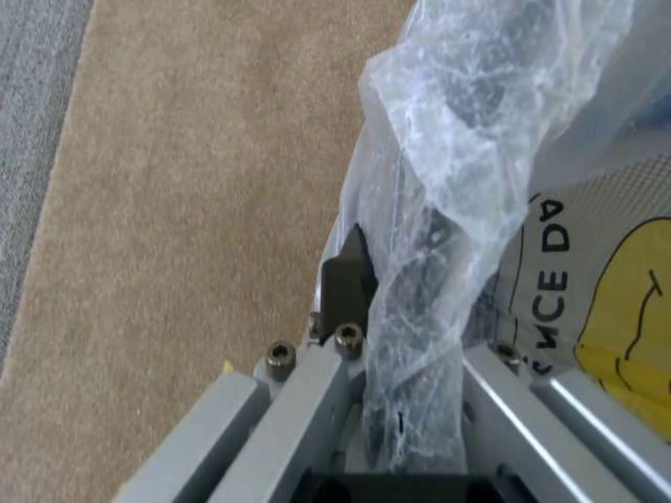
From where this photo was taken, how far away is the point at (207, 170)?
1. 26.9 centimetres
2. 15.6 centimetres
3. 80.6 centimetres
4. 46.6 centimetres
4
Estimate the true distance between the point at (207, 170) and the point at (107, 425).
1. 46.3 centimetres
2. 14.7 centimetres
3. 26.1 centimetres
3
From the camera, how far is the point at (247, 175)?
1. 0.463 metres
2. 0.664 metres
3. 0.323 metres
1
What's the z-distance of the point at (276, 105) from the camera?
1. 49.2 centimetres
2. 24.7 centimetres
1
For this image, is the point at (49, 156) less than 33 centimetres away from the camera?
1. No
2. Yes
1
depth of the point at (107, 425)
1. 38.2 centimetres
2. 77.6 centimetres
1
